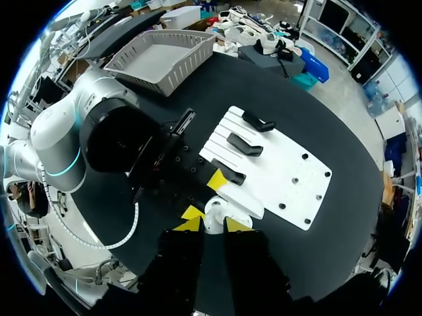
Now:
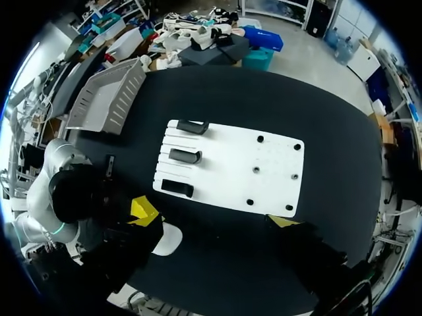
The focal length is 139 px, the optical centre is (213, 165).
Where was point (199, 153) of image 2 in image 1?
[261, 148]
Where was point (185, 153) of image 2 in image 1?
[243, 142]
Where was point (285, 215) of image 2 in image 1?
[301, 227]
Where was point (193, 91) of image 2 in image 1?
[259, 90]
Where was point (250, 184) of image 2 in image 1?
[287, 190]
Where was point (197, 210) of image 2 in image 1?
hidden
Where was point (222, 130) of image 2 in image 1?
[278, 135]
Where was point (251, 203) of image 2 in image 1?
[283, 207]
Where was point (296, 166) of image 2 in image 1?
[321, 189]
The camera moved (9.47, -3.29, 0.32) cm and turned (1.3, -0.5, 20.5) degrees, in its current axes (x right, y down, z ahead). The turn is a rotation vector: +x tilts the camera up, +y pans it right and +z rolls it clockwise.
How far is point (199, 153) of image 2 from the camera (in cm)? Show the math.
In image 1: (261, 148)
Lens distortion: small
Without the rotation = (261, 148) rotated by (-1.3, 0.5, -20.5) degrees = (254, 135)
Shift in x = 254 - 199 = 55 px
Pixels from centre = 254 - 213 = 41 px
Depth = (focal length × move right - pixels from centre × move ahead) / shift = (139 × 9.47 - 41 × 0.32) / 55 = (1316.33 - 13.12) / 55 = 1303.21 / 55 = 23.7 cm
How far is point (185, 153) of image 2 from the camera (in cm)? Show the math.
In image 1: (243, 142)
Lens distortion: small
Without the rotation = (243, 142) rotated by (-1.3, 0.5, -20.5) degrees = (235, 136)
Shift in x = 235 - 185 = 50 px
Pixels from centre = 235 - 213 = 22 px
Depth = (focal length × move right - pixels from centre × move ahead) / shift = (139 × 9.47 - 22 × 0.32) / 50 = (1316.33 - 7.04) / 50 = 1309.29 / 50 = 26.2 cm
